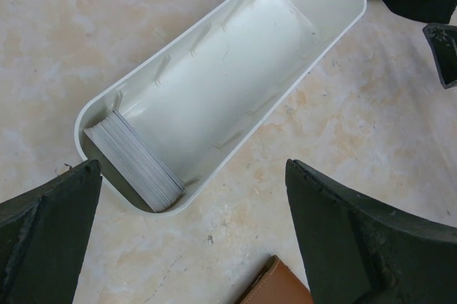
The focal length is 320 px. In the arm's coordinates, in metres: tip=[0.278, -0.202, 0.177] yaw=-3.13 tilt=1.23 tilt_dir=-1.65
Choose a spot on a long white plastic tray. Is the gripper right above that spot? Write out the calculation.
Long white plastic tray: pixel (196, 98)
Spot straight below the gripper: (156, 196)
Offset right in the picture ≈ 0.046 m
Offset up in the picture ≈ 0.110 m
Picture right, in the arm's axes = (cos(yaw), sin(yaw)) = (cos(-3.13), sin(-3.13)) = (-1.000, -0.012)
Picture up, in the arm's axes = (-sin(yaw), cos(yaw)) = (0.012, -1.000)
Move = offset right · picture right + offset up · picture up = 0.046 · (-1.000, -0.012) + 0.110 · (0.012, -1.000) = (-0.045, -0.111) m
Goal = tip + move = (0.278, -0.202) + (-0.045, -0.111) = (0.233, -0.313) m
Length of the move = √((-0.045)² + (-0.111)²) = 0.120 m
Lined up (within 0.02 m)? 0.120 ≥ 0.02, so no
